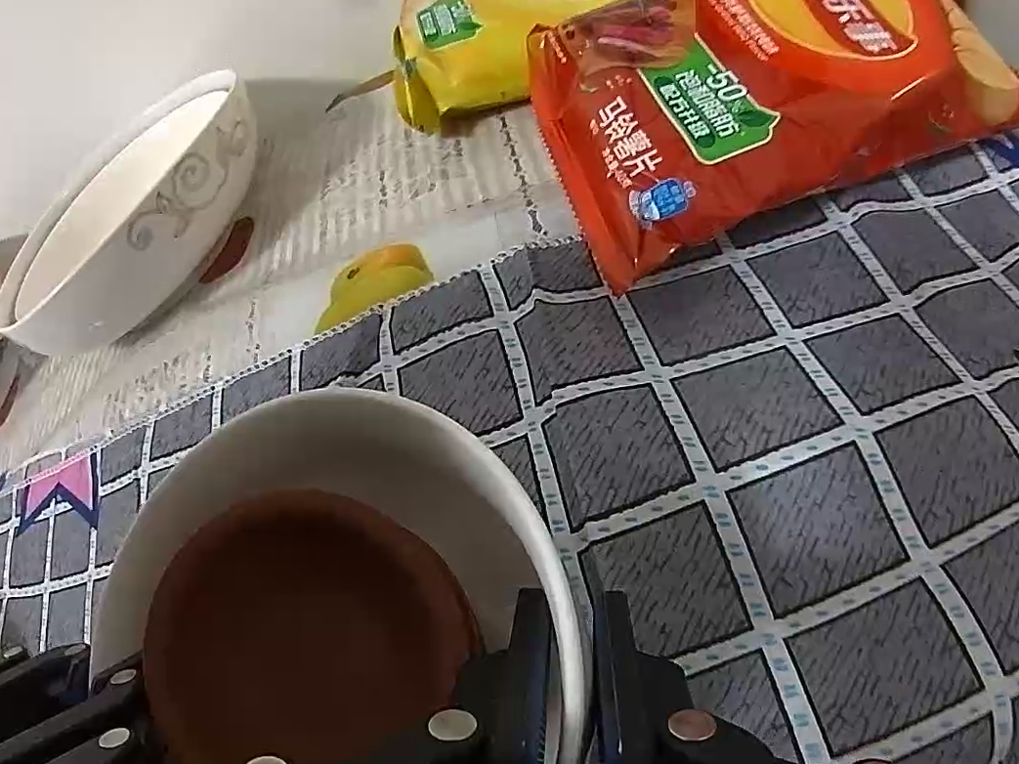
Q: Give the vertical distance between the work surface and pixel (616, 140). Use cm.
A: 4.2 centimetres
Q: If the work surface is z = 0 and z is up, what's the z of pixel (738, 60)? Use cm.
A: 5.2 centimetres
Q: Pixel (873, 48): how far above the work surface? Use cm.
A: 5.4 centimetres
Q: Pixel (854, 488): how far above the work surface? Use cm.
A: 0.0 centimetres
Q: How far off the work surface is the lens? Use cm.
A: 14.2 centimetres
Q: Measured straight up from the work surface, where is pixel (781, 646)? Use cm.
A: 0.0 centimetres
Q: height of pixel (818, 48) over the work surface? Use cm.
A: 5.4 centimetres
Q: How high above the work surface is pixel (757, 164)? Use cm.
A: 3.4 centimetres
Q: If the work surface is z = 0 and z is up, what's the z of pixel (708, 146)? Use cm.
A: 4.0 centimetres
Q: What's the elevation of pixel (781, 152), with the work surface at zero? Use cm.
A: 3.5 centimetres
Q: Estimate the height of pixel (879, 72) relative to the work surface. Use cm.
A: 4.9 centimetres
